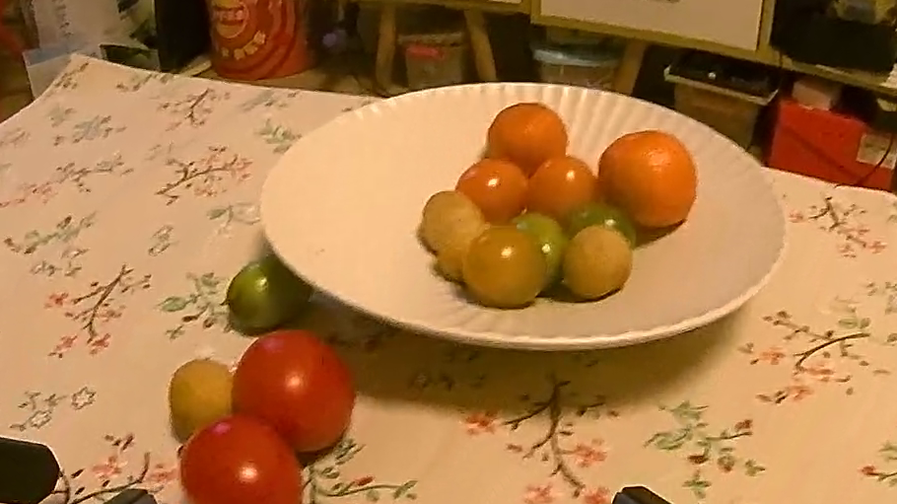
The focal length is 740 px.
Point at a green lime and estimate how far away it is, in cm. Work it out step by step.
Pixel: (595, 213)
Opposite edges: (566, 217), (636, 227)
Apparent span = √((636 - 566)² + (227 - 217)²) = 71 px
Actual span ≈ 2.8 cm
Depth = focal length × actual span / apparent span = 740 × 2.8 / 71 = 29.2 cm
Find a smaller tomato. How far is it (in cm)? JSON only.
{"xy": [240, 471], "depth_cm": 19.0}
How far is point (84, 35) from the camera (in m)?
1.505
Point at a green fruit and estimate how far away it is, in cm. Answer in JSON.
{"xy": [551, 240], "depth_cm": 27.0}
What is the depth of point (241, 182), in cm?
38.0
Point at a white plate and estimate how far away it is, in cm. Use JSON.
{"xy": [343, 199], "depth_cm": 31.1}
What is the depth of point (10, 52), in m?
1.477
